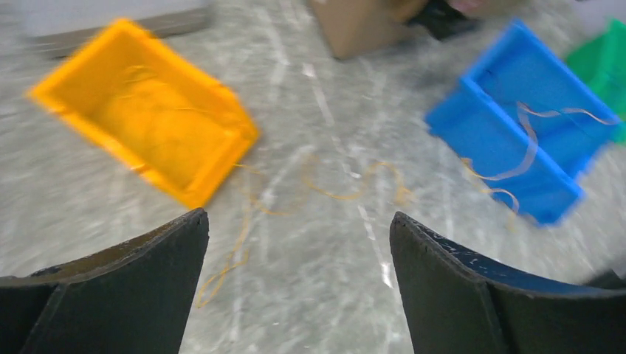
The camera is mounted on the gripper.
the orange plastic bin at (111, 147) lateral side relative to the gripper:
left
the orange plastic bin at (111, 147) depth along approach from the fingertips:
12.3 centimeters
